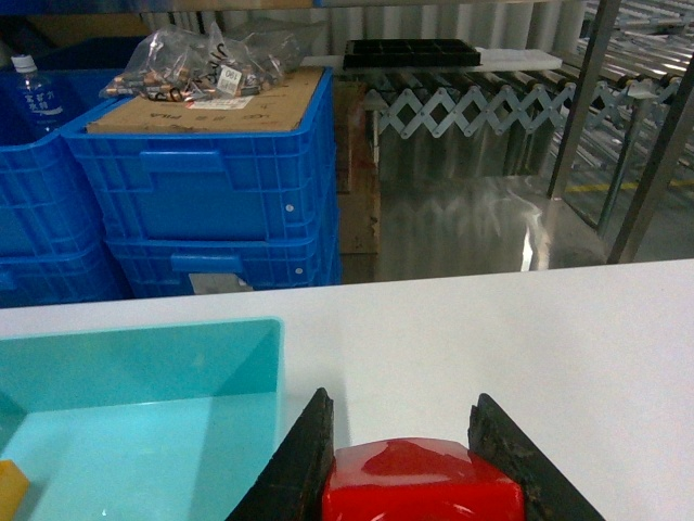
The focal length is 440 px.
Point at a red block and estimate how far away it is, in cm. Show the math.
Pixel: (423, 480)
Edges: (330, 479), (510, 479)
Apparent span = 510 − 330 = 180 px
True span ≈ 2.9 cm
Distance from the camera = focal length × true span / apparent span = 440 × 2.9 / 180 = 7.1 cm
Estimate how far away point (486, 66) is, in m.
1.507
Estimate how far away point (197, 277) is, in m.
0.670
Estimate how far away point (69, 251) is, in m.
0.604
